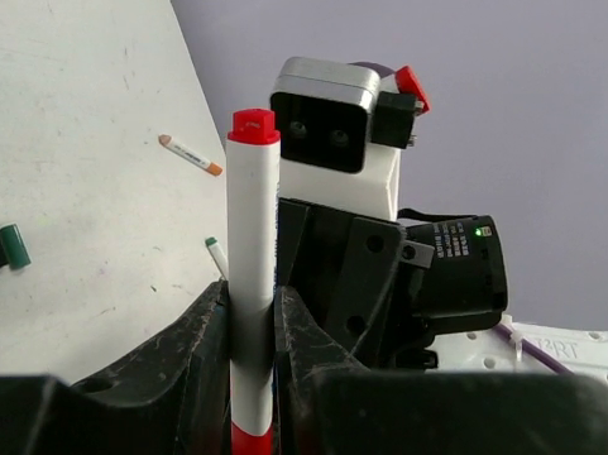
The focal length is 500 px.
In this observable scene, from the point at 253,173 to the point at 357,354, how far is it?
9.9 centimetres

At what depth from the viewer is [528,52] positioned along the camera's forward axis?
64.9 cm

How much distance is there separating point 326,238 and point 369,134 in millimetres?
47

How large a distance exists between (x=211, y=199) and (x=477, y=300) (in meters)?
0.44

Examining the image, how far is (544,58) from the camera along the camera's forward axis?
2.119 ft

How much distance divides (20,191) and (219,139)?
1.259ft

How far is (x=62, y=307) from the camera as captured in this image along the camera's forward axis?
367mm

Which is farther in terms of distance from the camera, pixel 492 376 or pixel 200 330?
pixel 200 330

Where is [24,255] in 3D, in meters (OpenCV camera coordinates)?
(-0.197, 0.020, 0.336)

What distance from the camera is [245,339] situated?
13.6cm

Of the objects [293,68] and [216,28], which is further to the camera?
[216,28]

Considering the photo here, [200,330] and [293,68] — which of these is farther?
[293,68]

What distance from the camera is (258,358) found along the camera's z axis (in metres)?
0.14

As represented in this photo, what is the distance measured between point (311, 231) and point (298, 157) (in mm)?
35

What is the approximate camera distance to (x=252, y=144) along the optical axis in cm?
11.3

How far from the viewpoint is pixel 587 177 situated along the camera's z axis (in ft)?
2.17

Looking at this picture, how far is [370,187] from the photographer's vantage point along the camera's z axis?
219 mm

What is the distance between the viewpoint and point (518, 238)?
70.0 cm

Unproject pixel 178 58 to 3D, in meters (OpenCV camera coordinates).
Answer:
(-0.172, -0.231, 0.673)

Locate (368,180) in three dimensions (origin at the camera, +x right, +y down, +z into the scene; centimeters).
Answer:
(2.8, -2.1, 21.9)

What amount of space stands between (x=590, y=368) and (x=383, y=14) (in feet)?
1.70

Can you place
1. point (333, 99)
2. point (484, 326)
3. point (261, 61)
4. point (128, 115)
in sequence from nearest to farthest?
point (333, 99), point (484, 326), point (128, 115), point (261, 61)

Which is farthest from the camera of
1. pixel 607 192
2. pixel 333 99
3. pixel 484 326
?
pixel 607 192
